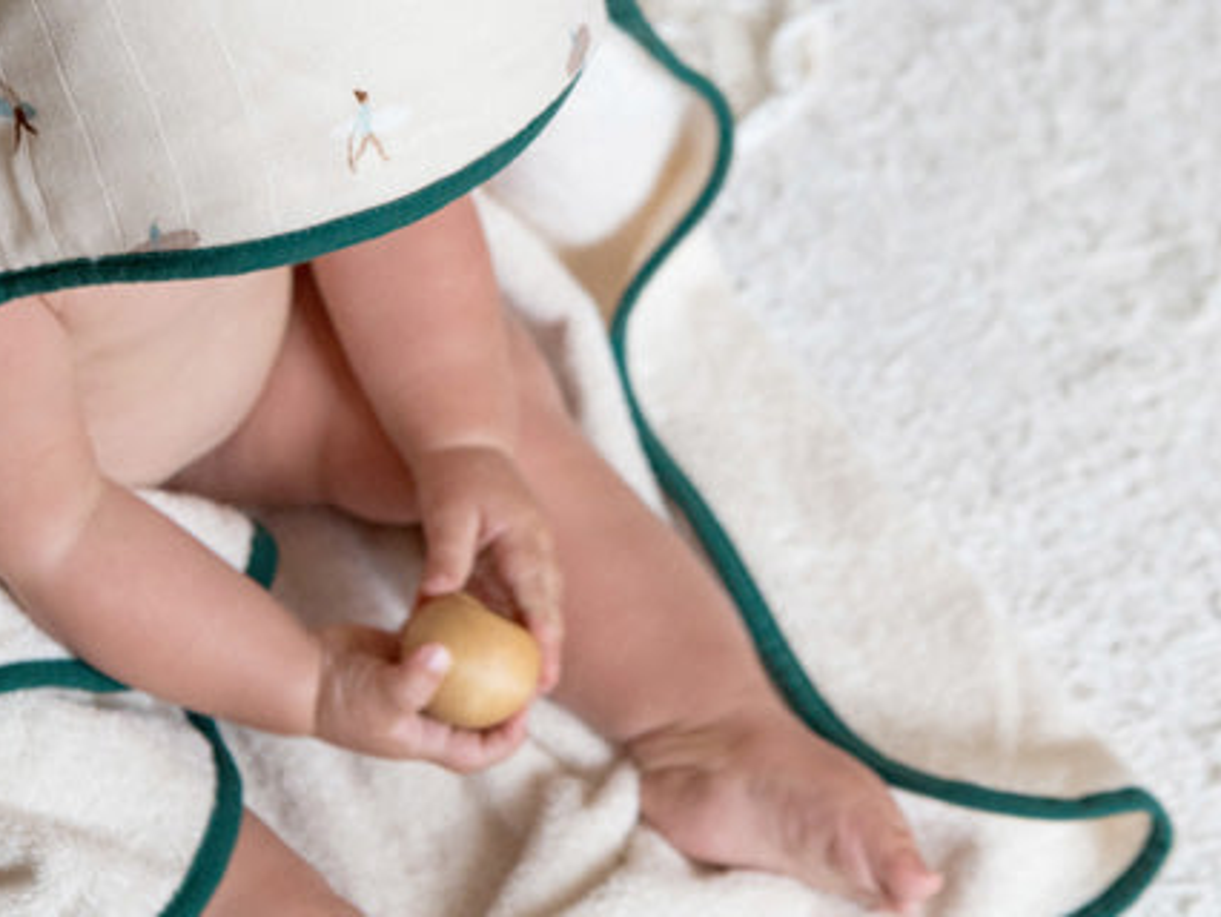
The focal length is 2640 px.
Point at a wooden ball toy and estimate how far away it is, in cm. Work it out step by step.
Position in the image: (477, 660)
Endpoints: (428, 600), (517, 712)
Apparent span = √((517 − 428)² + (712 − 600)²) = 143 px
Real span ≈ 4.7 cm
Depth = focal length × real span / apparent span = 2640 × 4.7 / 143 = 86.8 cm
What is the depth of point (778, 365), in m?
1.06
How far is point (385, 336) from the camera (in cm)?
94.2
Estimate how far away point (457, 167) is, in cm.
71.5
